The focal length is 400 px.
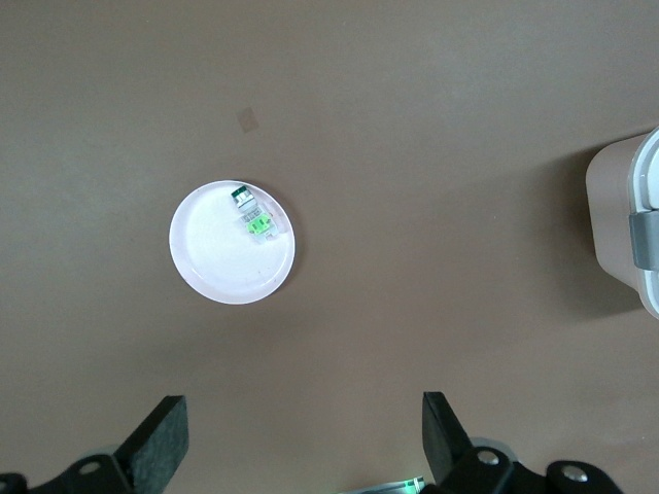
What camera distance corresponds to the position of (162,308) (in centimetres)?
62.9

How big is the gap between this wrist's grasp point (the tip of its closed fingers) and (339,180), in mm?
445

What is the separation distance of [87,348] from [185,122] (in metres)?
0.402

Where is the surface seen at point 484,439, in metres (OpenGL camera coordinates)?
(0.251, -0.312, -0.656)

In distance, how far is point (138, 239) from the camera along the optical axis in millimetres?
606

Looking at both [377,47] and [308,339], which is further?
[308,339]

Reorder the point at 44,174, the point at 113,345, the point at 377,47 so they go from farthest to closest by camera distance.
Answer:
the point at 113,345 → the point at 44,174 → the point at 377,47

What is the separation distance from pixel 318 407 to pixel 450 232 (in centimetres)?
35.4

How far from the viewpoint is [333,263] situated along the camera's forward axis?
60.4 cm

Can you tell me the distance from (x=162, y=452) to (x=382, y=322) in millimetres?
513

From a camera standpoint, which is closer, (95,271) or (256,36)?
(256,36)

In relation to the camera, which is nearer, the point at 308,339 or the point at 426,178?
the point at 426,178

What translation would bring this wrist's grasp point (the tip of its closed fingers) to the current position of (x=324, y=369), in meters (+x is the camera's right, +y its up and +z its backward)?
(-0.002, -0.129, -0.479)

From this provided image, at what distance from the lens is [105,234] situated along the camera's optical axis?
23.86 inches

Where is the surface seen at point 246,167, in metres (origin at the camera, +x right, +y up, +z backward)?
(-0.125, 0.122, -0.577)

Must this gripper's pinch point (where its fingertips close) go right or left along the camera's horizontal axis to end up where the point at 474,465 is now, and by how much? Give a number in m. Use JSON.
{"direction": "right", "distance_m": 0.047}

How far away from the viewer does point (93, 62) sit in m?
0.553

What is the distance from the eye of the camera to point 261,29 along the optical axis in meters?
0.536

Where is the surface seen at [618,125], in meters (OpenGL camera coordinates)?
(0.396, 0.175, -0.548)

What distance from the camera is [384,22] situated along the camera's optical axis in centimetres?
53.0

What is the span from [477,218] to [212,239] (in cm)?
39.3

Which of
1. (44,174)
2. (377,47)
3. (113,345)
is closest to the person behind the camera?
(377,47)

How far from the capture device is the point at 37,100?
56.7cm

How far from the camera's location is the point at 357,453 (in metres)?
0.674

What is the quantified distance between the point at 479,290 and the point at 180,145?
492 millimetres

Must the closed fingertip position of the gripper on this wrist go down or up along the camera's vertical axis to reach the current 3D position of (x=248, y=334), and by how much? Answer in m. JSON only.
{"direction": "down", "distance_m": 0.070}

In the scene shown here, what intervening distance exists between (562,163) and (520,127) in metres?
0.081
